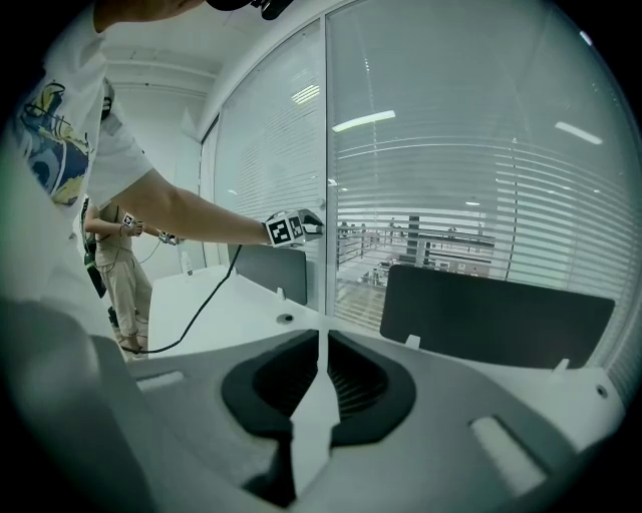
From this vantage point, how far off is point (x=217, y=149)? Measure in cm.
About 111.9 cm.
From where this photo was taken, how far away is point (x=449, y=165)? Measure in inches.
Point (x=449, y=165) sits about 10.8 in away.
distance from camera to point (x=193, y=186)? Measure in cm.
Depth: 169.3 cm.
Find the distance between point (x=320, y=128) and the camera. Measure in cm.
About 45.2 cm from the camera.
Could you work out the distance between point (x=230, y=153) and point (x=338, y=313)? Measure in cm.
~130.9 cm
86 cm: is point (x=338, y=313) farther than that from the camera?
No
